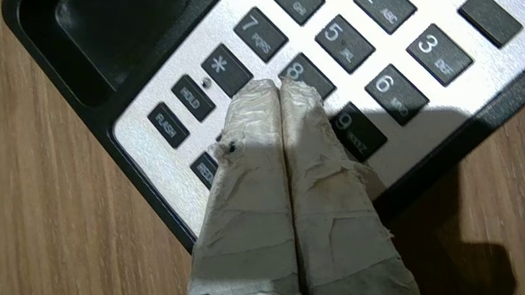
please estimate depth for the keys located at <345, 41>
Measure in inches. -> 4.7 in
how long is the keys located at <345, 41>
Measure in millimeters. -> 14 mm
